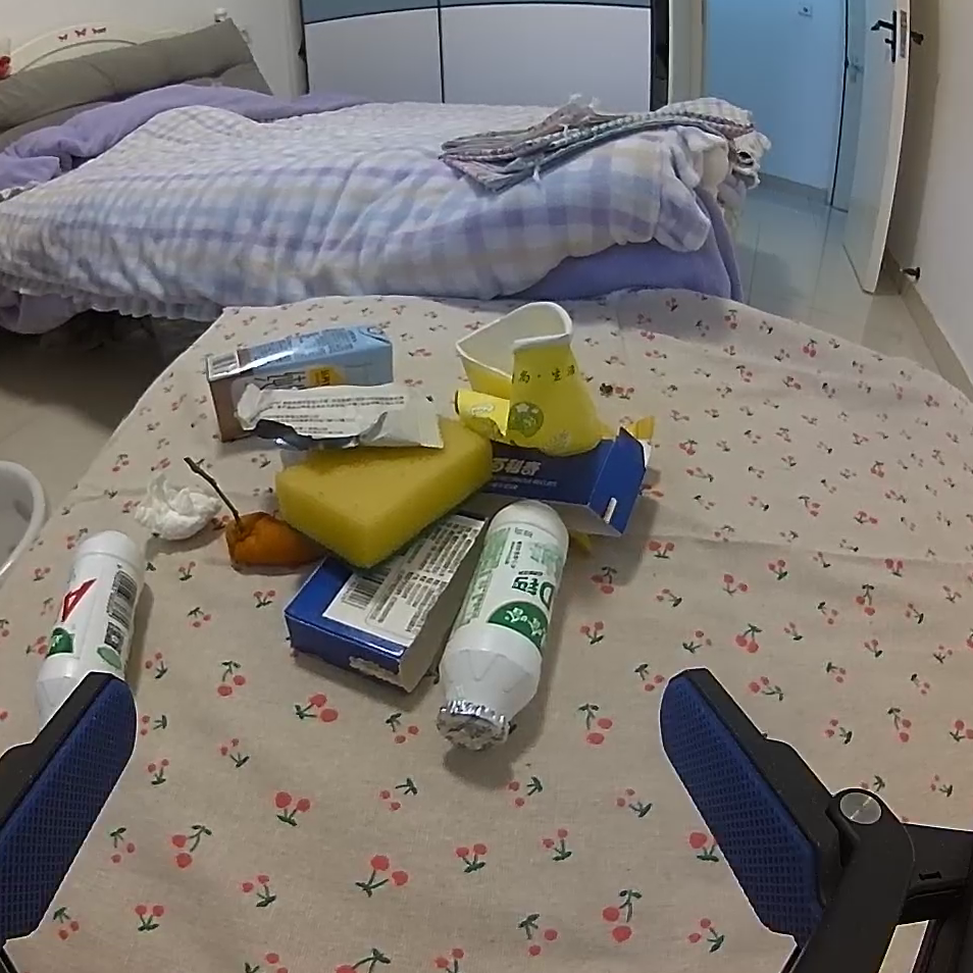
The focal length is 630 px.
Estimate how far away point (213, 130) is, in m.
1.288
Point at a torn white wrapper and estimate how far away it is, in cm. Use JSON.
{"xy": [372, 417], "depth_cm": 29.2}
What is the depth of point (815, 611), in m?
0.263
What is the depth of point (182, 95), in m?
1.481
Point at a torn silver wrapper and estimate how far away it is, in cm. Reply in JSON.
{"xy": [468, 725], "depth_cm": 20.7}
